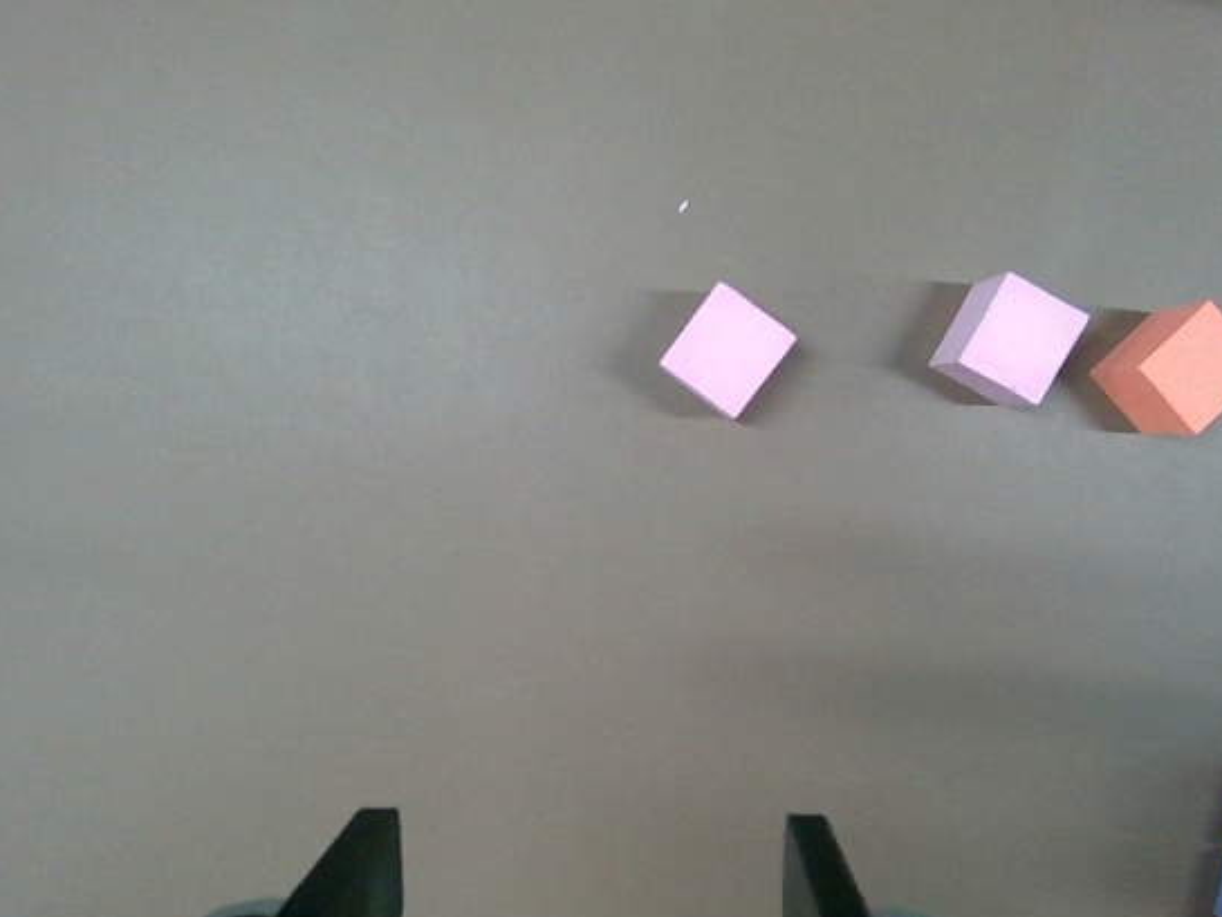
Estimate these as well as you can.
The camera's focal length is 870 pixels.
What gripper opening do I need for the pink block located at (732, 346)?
For the pink block located at (732, 346), the width is 5.8 cm.
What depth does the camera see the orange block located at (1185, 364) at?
The distance between the lens and the orange block located at (1185, 364) is 54.4 cm.
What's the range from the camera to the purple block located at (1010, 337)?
In this image, the depth of the purple block located at (1010, 337) is roughly 54.2 cm.
